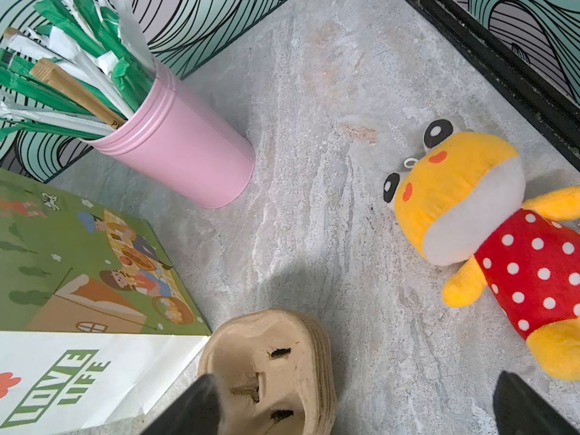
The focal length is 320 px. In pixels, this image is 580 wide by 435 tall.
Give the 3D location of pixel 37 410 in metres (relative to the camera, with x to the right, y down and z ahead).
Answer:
(-0.192, 0.141, 0.301)

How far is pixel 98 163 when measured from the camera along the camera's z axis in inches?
24.45

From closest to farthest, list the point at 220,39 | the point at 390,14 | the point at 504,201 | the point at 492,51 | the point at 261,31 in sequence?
the point at 504,201 < the point at 492,51 < the point at 390,14 < the point at 261,31 < the point at 220,39

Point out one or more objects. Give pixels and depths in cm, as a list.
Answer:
- pulp carrier (277, 387): 29.4 cm

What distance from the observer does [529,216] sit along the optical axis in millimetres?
211

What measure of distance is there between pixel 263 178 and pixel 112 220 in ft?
0.62

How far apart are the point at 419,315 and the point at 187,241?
0.31 m

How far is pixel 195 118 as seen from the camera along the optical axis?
1.191 ft

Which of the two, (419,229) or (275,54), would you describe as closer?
(419,229)

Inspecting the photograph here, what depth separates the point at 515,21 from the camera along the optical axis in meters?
0.34

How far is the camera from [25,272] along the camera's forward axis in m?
0.29

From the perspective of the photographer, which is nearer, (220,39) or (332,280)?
(332,280)

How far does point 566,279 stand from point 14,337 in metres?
0.37

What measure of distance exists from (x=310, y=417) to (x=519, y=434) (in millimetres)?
182

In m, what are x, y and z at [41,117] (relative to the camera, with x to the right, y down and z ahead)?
(-0.202, -0.080, 0.317)

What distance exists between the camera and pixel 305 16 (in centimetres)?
50.2

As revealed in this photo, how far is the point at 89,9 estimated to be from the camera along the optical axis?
10.64 inches

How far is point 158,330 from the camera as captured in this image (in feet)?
1.10
